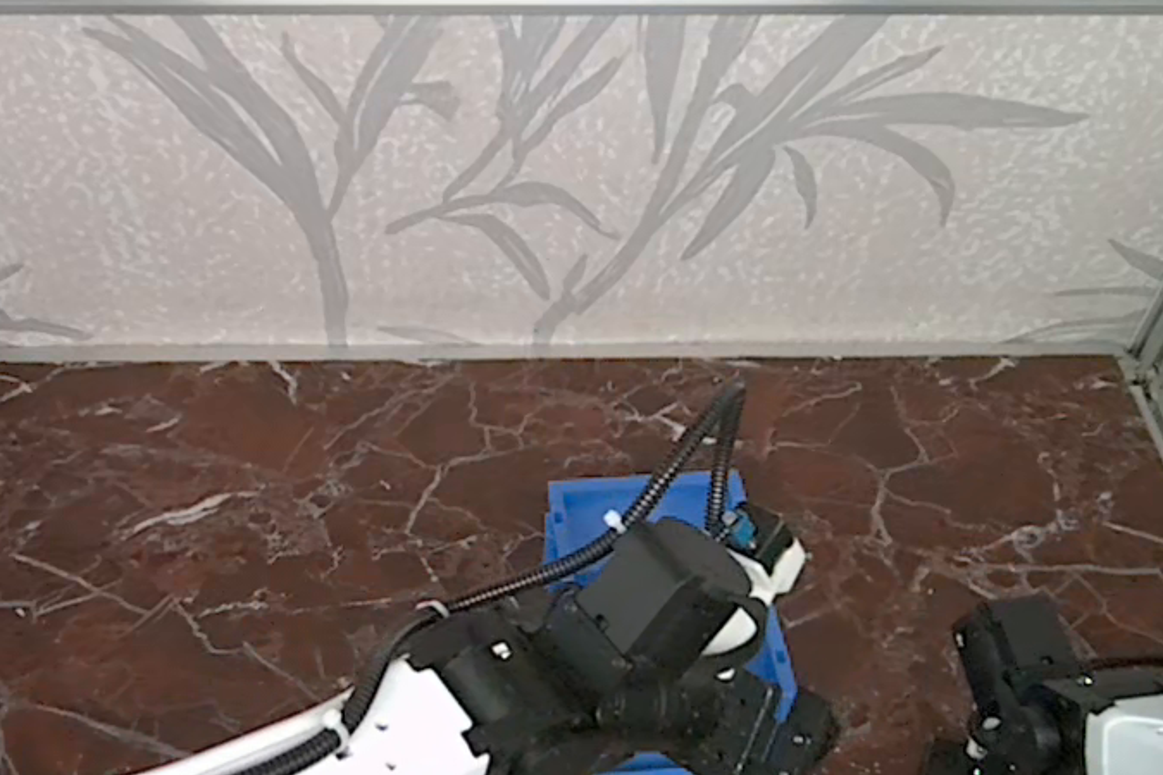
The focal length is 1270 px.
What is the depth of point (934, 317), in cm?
126.0
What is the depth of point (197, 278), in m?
1.209
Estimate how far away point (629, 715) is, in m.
0.623
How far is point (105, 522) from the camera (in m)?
1.112
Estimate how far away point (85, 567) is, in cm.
108.7
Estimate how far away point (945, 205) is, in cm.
116.2
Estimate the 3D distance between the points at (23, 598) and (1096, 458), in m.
0.960
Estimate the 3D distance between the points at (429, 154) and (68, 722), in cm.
56.0
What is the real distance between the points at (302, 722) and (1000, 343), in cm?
99.4
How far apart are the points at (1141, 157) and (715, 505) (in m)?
0.690
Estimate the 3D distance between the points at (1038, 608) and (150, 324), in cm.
85.6
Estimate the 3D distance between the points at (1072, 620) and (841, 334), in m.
0.371
